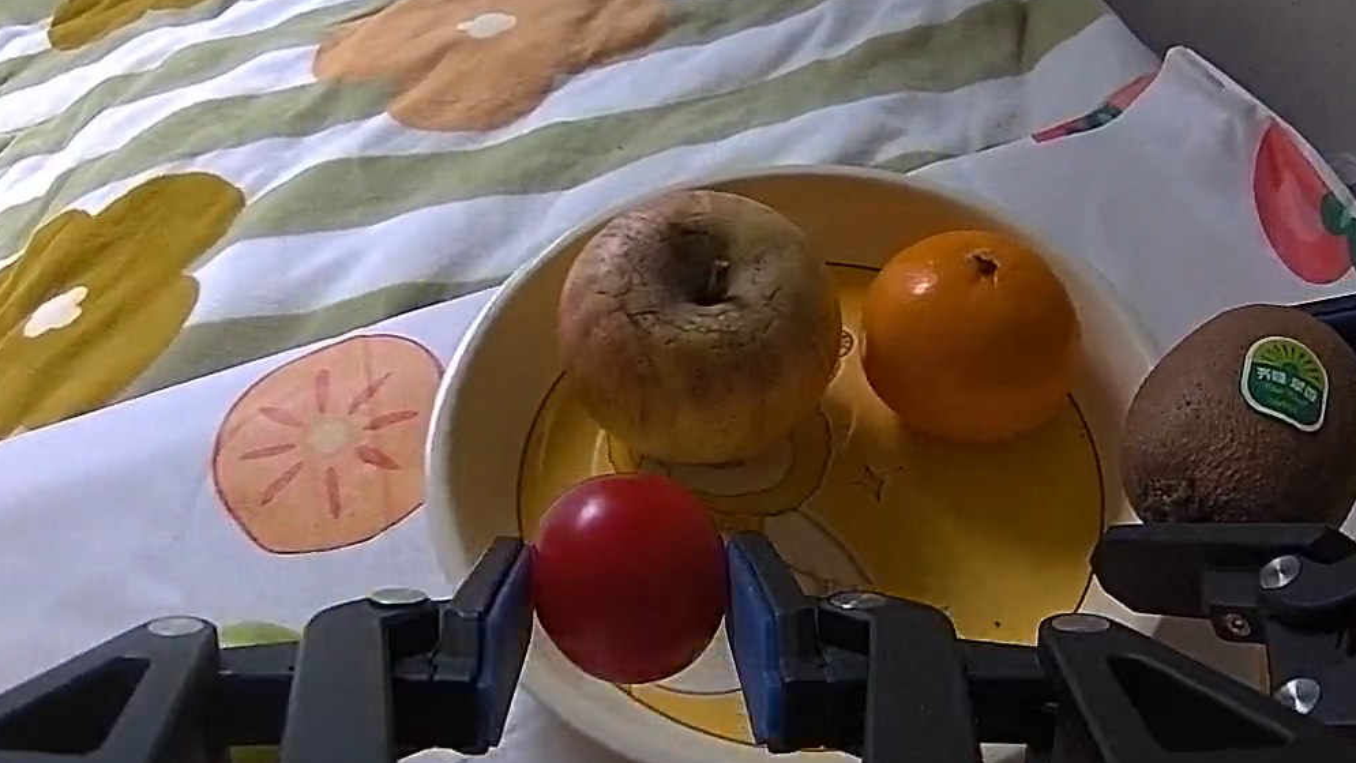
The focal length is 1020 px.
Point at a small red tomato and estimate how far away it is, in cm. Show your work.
Pixel: (630, 556)
Edge pixels: (628, 476), (628, 683)
Apparent size = 683 - 476 = 207 px
Physical size ~ 3.1 cm
Depth = focal length * physical size / apparent size = 1020 * 3.1 / 207 = 15.3 cm
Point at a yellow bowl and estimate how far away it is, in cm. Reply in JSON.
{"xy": [992, 532], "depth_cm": 25.6}
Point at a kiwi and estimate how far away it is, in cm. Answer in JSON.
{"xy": [1235, 433], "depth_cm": 15.2}
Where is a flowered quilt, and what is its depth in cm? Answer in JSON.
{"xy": [236, 126], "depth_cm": 75.5}
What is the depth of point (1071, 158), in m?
0.368
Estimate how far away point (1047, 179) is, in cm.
36.2
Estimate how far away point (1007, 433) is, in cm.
26.2
